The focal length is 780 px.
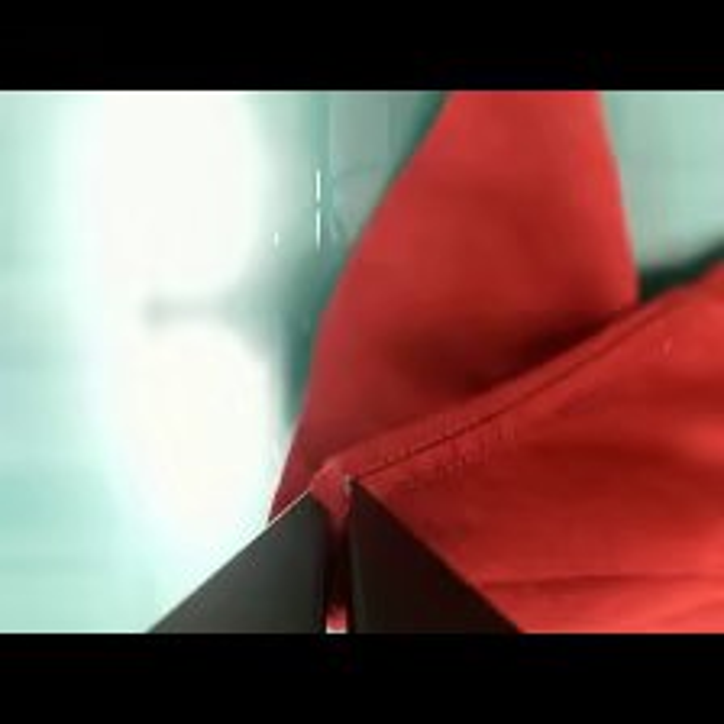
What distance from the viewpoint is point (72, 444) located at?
22.5cm

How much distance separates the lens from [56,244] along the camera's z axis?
20.6 centimetres

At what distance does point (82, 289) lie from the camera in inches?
8.22

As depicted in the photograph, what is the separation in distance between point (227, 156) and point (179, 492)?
0.328ft

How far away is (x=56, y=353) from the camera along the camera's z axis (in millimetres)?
217

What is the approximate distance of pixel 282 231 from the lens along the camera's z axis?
0.205 meters

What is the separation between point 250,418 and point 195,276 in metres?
0.044

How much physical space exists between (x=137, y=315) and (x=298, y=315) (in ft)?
0.145

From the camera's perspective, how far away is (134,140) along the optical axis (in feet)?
0.638

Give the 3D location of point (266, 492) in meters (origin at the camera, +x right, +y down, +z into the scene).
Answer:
(-0.021, 0.036, 0.235)

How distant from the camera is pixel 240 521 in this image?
0.782ft

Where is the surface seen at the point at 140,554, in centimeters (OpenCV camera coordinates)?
(-6.1, 5.6, 24.1)

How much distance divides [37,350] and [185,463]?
53 millimetres

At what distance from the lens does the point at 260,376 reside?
22.0cm

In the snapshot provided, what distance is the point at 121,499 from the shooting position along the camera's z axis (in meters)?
0.231

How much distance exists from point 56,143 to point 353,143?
0.248 ft

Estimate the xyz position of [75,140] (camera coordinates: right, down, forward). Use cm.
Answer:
(-6.6, -5.9, 19.7)
